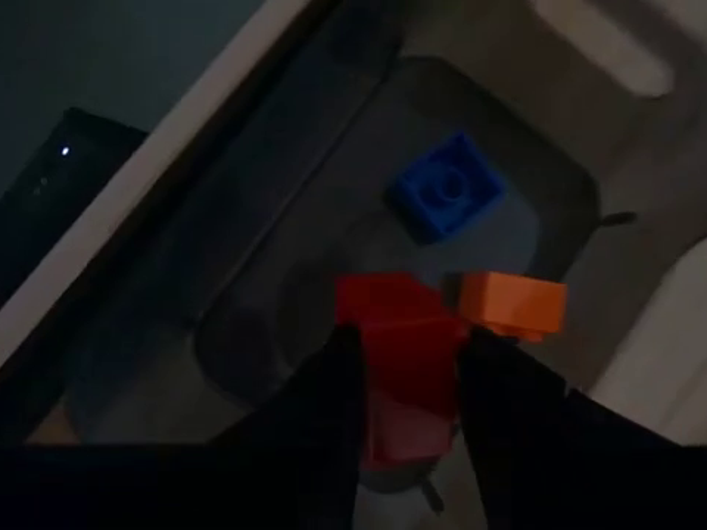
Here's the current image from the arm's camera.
**Which of these is closer to the viewer: pixel (x=355, y=430) or pixel (x=460, y=455)?**
pixel (x=355, y=430)

**Where along the depth axis is pixel (x=158, y=49), counting from the camera in millimetres?**
roughly 1013 millimetres

**Which is nearer to the camera, would you say: pixel (x=566, y=305) or pixel (x=370, y=386)?**
pixel (x=370, y=386)

**How far away from the viewer does pixel (x=463, y=306) sit in millimetres?**
roughly 199 millimetres

**Work out how far pixel (x=136, y=374) is from the camera's viewpoint. [millimetres]**
roughly 200 millimetres

